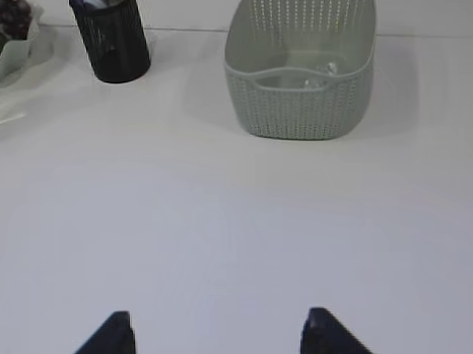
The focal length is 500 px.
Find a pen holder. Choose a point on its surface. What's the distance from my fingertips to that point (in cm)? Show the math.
Where the fingertips would meet: at (215, 323), depth ≈ 12.1 cm
Pen holder: at (113, 36), depth ≈ 62.1 cm
Forward = object depth − fingertip depth = 62.1 − 12.1 = 50.0 cm
Right of the fingertips ≈ -13.2 cm
Down from the fingertips ≈ -25.2 cm
Distance = √(forward² + right² + down²) = √(50.0² + (-13.2)² + (-25.2)²) = 57.5 cm
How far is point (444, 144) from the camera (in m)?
0.528
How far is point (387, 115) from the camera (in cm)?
56.9
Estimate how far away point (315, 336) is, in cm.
10.4
